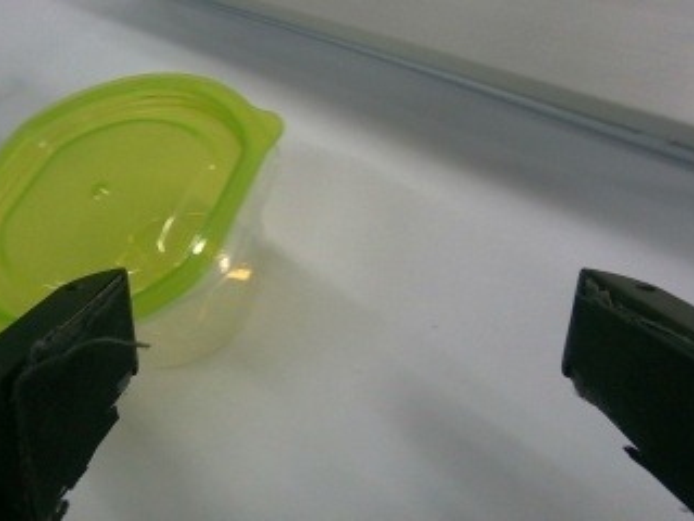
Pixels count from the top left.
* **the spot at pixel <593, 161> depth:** 19 cm
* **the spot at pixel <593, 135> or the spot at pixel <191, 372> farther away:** the spot at pixel <593, 135>
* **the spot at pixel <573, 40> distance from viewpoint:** 21 cm
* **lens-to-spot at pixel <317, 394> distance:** 16 cm
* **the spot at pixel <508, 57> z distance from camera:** 21 cm
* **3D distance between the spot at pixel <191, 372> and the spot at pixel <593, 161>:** 17 cm
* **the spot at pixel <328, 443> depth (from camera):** 15 cm
